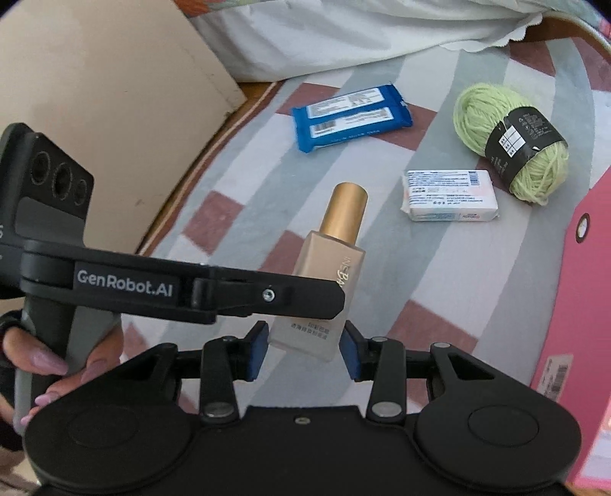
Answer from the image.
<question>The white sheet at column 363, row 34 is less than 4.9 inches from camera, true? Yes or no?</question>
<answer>No.</answer>
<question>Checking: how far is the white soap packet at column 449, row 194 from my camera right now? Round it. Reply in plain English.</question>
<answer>Roughly 8 inches.</answer>
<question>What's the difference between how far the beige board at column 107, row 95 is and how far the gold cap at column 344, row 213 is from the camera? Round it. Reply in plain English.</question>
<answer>by 3 inches</answer>
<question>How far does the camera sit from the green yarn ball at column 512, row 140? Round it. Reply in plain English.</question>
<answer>Estimated at 7 inches.</answer>
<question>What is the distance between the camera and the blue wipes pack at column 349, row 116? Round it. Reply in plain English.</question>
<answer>That's 11 inches.</answer>
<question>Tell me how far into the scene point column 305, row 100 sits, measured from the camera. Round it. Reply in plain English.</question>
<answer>It's about 13 inches away.</answer>
